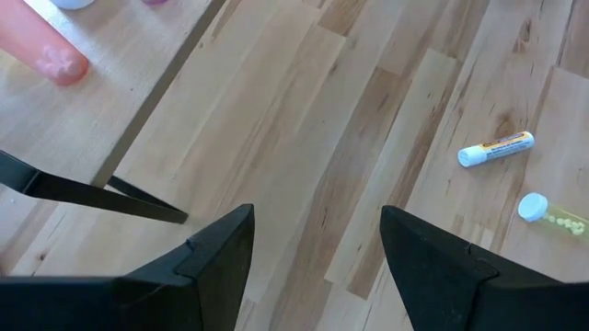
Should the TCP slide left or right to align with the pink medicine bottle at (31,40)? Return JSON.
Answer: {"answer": "left"}
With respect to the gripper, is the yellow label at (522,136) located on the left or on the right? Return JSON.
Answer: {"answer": "right"}
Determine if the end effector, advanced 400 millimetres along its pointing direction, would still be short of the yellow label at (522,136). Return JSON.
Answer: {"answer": false}
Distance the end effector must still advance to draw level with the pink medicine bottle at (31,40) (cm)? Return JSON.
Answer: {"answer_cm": 5.6}
